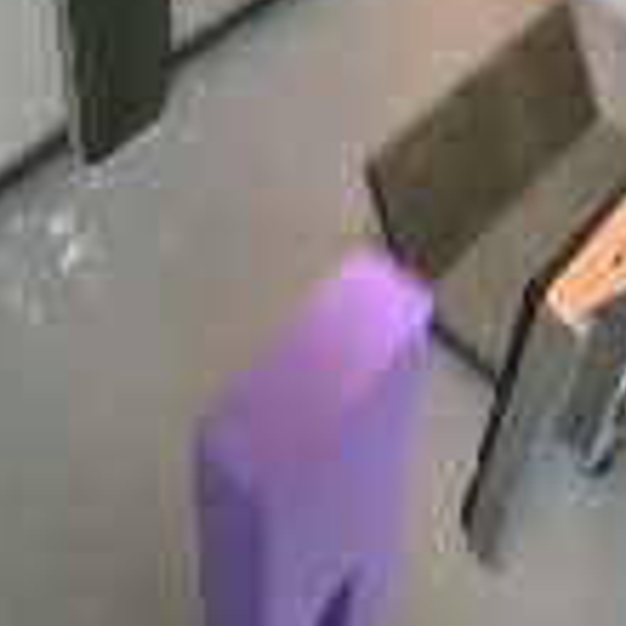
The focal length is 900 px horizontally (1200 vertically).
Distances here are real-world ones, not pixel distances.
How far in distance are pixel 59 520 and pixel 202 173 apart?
137mm

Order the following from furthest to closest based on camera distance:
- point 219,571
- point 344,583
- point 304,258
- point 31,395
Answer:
point 304,258 > point 31,395 > point 344,583 > point 219,571

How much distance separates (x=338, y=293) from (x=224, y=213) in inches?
6.88

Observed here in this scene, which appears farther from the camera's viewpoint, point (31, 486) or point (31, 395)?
point (31, 395)

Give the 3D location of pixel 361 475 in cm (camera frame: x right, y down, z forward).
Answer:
(1.0, 2.6, 18.8)

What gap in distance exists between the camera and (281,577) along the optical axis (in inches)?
6.78

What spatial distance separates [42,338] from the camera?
0.313m

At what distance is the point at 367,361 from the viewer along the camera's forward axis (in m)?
0.176

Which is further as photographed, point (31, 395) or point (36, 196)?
point (36, 196)

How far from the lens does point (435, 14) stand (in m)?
0.440

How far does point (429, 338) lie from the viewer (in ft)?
1.059

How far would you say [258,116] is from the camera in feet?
1.283

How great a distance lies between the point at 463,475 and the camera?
0.952 ft

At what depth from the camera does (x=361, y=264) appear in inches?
7.54

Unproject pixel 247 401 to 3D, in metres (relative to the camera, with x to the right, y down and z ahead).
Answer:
(-0.013, 0.013, 0.169)

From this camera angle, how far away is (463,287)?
1.078 feet

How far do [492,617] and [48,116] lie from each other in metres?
0.228

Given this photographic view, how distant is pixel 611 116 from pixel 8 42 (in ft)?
0.825

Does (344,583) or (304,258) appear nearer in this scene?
(344,583)

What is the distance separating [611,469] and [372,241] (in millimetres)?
109

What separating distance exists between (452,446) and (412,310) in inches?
4.70

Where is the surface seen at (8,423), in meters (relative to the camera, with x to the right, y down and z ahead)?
(-0.103, 0.028, 0.292)

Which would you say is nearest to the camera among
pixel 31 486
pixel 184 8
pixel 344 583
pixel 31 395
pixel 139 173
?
pixel 344 583
